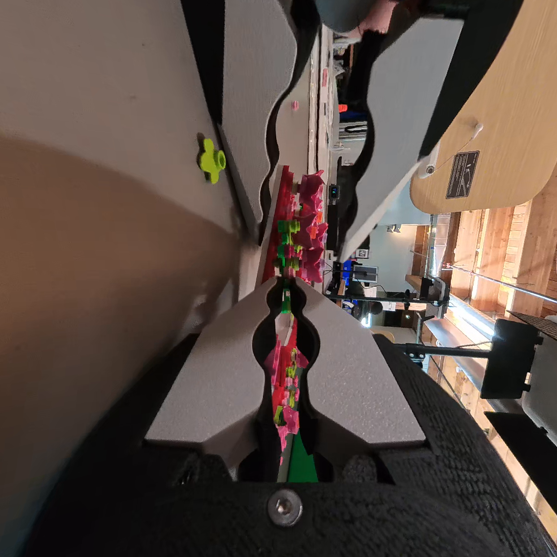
Input: I'd like to know the distance between the small pink stud at pixel (293, 105) and point (519, 91).
A. 7.0 cm
B. 39.2 cm
C. 12.4 cm
D. 22.1 cm
Output: B.
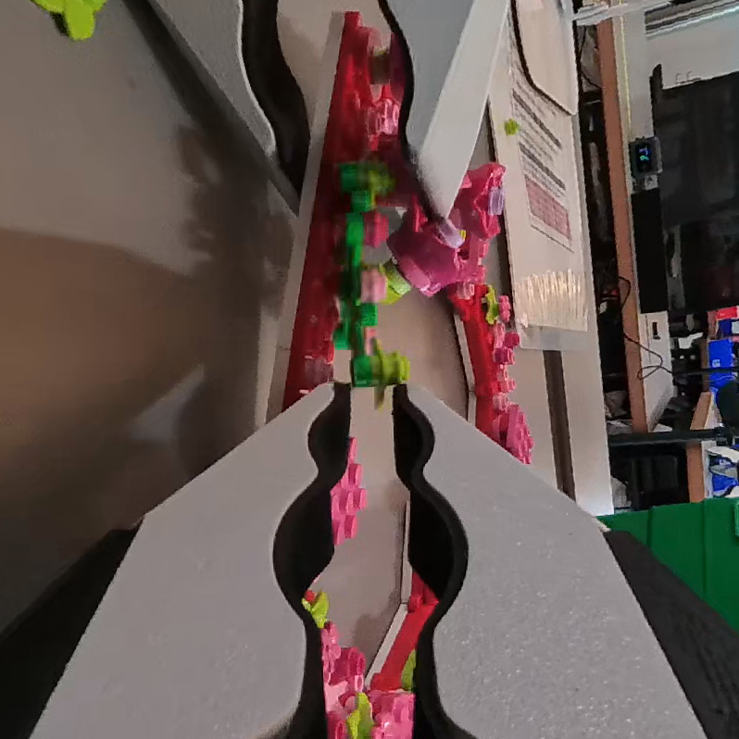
Input: I'd like to know the distance between point (153, 5) and the pink-flowered strip at pixel (356, 694).
A. 8.6 cm
B. 2.9 cm
C. 14.7 cm
D. 5.0 cm
Output: C.
